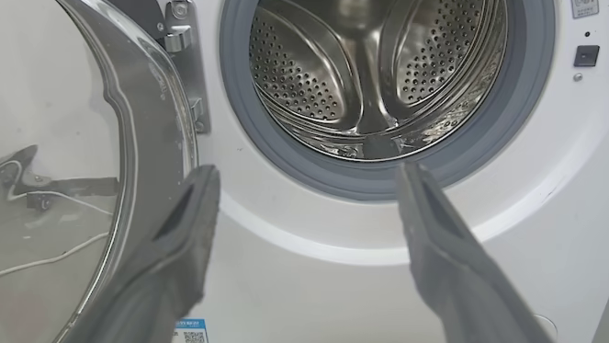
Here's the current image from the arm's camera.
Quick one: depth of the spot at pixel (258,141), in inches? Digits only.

20.3

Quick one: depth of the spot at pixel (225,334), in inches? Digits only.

24.9

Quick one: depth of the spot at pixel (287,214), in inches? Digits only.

22.0

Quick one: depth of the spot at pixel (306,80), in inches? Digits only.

34.1

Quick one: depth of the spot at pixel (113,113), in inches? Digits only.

13.4

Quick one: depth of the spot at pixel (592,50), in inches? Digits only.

17.7

